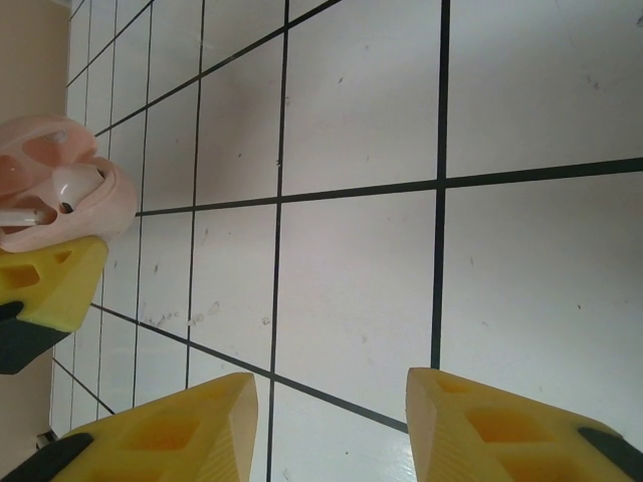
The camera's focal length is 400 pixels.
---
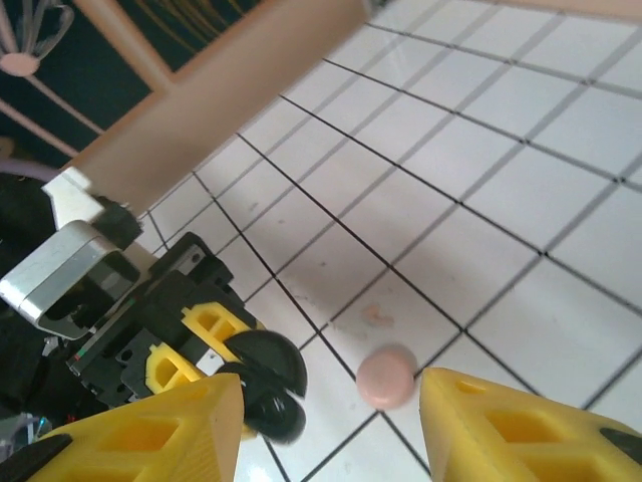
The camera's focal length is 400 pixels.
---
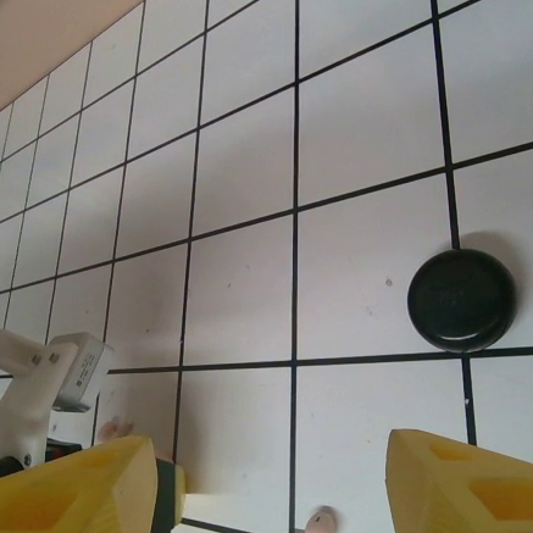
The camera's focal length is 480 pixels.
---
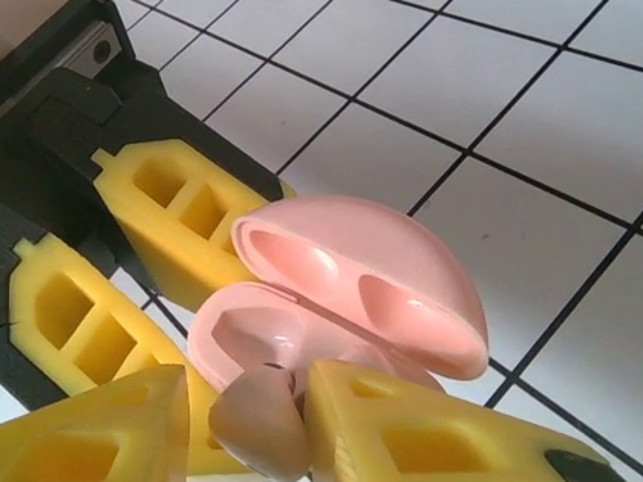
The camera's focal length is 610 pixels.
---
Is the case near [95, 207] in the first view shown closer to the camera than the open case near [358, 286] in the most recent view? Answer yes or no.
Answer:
No.
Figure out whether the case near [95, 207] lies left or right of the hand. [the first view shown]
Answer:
Left.
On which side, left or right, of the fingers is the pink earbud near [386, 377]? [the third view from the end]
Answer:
Right.
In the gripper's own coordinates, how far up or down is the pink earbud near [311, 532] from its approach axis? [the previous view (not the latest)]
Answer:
Down by 16.0cm.
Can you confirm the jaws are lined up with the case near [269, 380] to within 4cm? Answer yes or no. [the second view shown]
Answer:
No.
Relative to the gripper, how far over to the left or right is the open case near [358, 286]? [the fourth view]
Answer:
Right by 1.9cm.
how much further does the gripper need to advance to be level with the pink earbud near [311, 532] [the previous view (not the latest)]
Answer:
9.9cm.
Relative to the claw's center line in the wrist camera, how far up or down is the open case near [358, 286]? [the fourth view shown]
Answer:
Up by 0.9cm.
